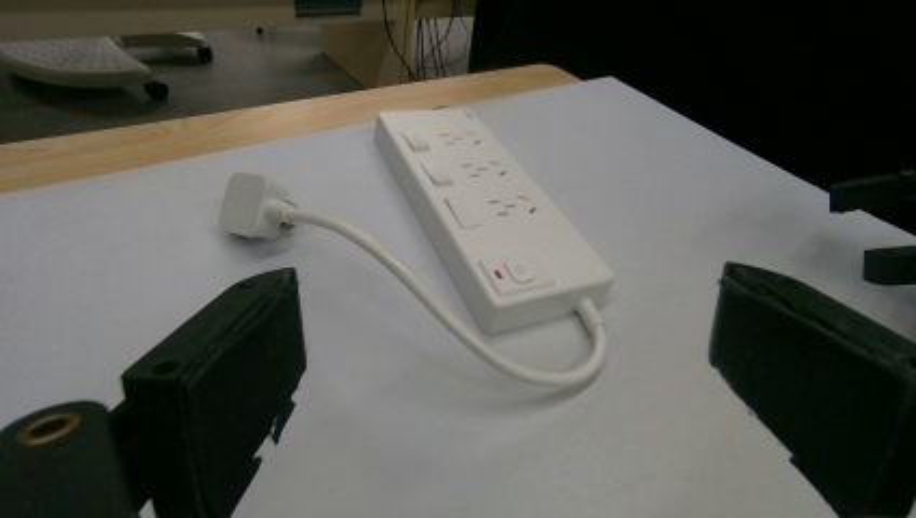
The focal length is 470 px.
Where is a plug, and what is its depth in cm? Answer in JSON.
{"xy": [249, 214], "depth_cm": 26.2}
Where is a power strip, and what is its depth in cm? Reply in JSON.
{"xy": [526, 266], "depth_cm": 26.9}
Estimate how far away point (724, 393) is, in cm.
26.2
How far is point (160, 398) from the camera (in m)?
0.06
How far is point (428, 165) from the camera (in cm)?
33.0
